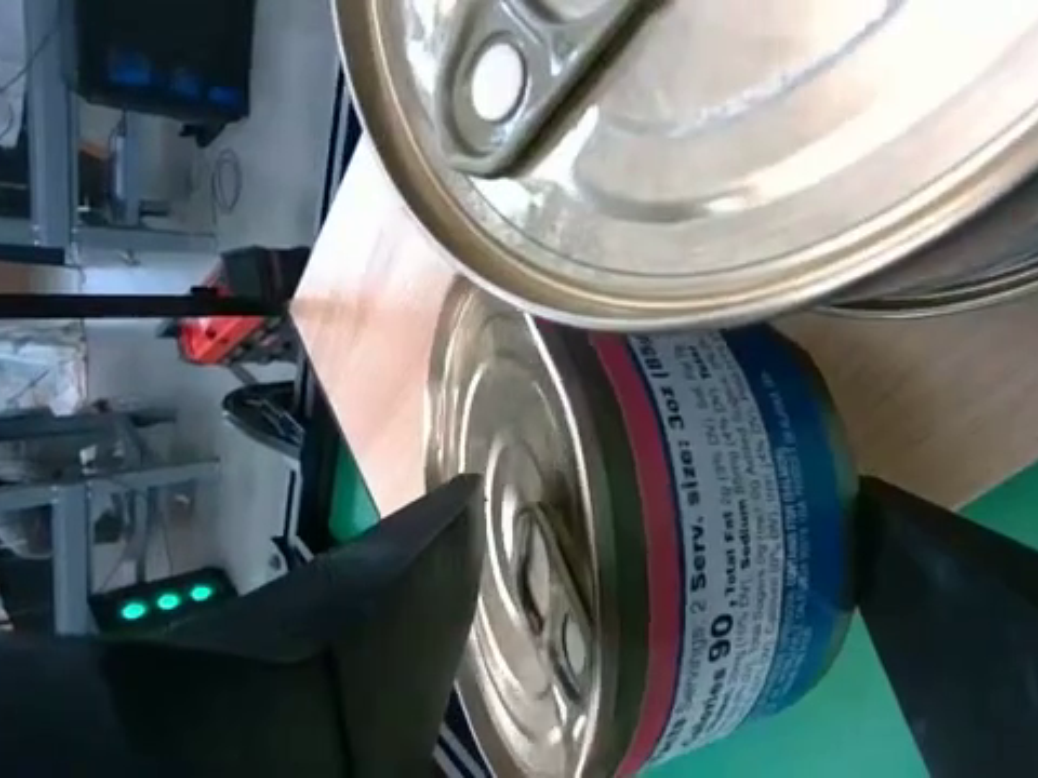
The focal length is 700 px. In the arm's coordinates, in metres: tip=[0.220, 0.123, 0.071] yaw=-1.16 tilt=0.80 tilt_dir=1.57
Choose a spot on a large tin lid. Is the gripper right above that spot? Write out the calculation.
Large tin lid: pixel (764, 130)
Spot straight below the gripper: (658, 516)
Offset right in the image ≈ 0.044 m
Offset up in the image ≈ 0.040 m
Image right, in the arm's axes = (cos(yaw), sin(yaw)) = (cos(-1.16), sin(-1.16)) = (0.399, -0.917)
Image up, in the arm's axes = (-sin(yaw), cos(yaw)) = (0.917, 0.399)
Move = offset right * image right + offset up * image up = 0.044 * (0.399, -0.917) + 0.040 * (0.917, 0.399) = (0.054, -0.024) m
New position = tip + move = (0.220, 0.123) + (0.054, -0.024) = (0.274, 0.099) m
Length of the move = sqrt(0.054^2 + (-0.024)^2) = 0.059 m
Lined up (within 0.02 m)? 0.059 >= 0.02, so no
